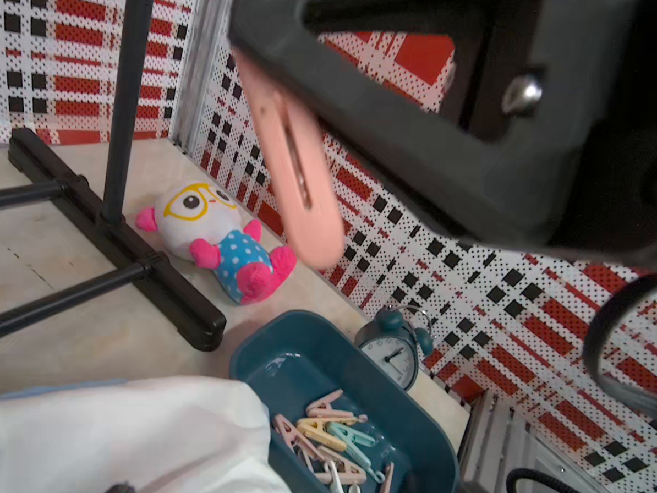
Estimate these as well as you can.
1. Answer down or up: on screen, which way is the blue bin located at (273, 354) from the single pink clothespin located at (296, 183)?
Down.
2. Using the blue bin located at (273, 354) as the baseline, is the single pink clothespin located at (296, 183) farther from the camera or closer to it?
Closer.
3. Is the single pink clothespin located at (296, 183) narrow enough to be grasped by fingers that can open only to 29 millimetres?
Yes.
